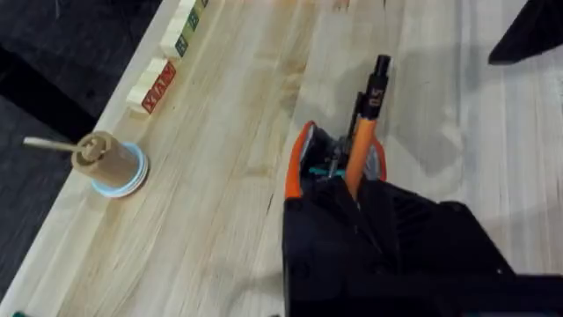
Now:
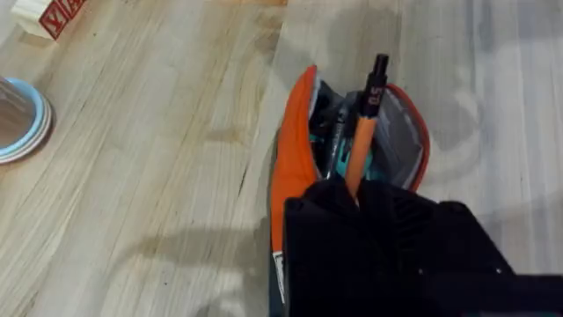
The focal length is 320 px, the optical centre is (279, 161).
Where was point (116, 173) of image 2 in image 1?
[186, 201]
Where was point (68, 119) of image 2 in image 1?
[157, 166]
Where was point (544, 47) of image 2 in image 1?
[529, 80]
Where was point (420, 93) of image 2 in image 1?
[410, 130]
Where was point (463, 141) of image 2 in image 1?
[447, 166]
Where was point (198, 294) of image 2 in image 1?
[238, 283]
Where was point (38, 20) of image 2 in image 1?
[141, 103]
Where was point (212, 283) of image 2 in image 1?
[248, 276]
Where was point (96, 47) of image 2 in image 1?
[174, 117]
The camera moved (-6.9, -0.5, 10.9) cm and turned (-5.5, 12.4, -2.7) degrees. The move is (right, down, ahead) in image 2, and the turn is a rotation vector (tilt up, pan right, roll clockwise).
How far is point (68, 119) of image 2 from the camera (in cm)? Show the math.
Same point in image 1: (157, 166)
Lens distortion: small
Without the rotation = (157, 166) rotated by (5.5, -12.4, 2.7) degrees = (69, 126)
Parallax in y = 126 - 119 = 7 px, too small to triangulate
Depth ~ 30.8 cm
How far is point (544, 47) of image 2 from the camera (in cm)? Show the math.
Same point in image 1: (529, 80)
Lens distortion: small
Without the rotation = (529, 80) rotated by (5.5, -12.4, 2.7) degrees = (441, 68)
Parallax in x = 441 - 544 = -103 px
Pixels from centre = 441 - 279 = 162 px
Depth = (focal length * move right - pixels from centre * move ahead) / parallax = (320 * (-6.9) - 162 * 10.9) / (-103) = (-2208 - 1765.8) / (-103) = -3973.8 / (-103) = 38.6 cm
